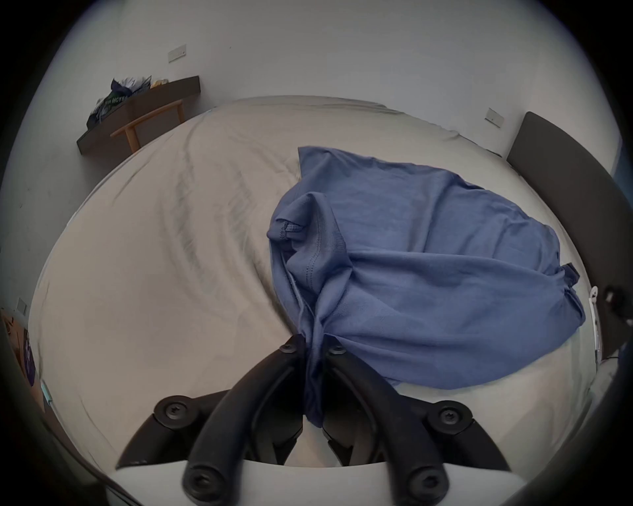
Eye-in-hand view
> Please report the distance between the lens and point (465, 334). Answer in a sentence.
In camera coordinates, point (465, 334) has a depth of 117 millimetres.
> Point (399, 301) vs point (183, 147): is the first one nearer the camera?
Yes
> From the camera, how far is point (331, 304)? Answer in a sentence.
Point (331, 304) sits 131 millimetres from the camera.
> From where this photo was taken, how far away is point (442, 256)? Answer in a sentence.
From the lens, point (442, 256) is about 151 millimetres away.
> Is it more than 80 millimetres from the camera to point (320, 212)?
Yes
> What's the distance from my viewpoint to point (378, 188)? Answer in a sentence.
Point (378, 188) has a depth from the camera of 241 millimetres.
